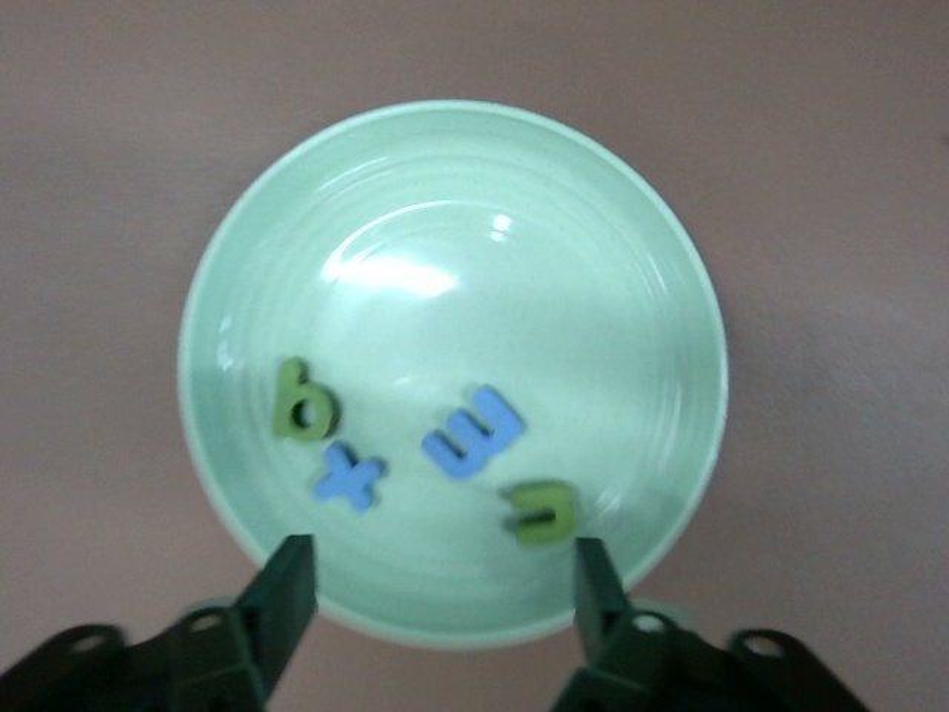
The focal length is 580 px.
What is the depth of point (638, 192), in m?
0.197
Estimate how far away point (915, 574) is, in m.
0.232
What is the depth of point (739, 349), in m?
0.227
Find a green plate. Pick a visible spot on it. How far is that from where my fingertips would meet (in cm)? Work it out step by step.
Where the fingertips would meet: pixel (443, 579), depth ≈ 16.4 cm
Green plate: pixel (447, 178), depth ≈ 21.8 cm
Ahead = object depth - fingertip depth = 21.8 - 16.4 = 5.4 cm
Right of the fingertips ≈ -0.2 cm
Down from the fingertips ≈ -13.2 cm
Total distance = √(ahead² + right² + down²) = √(5.4² + (-0.2)² + (-13.2)²) = 14.3 cm
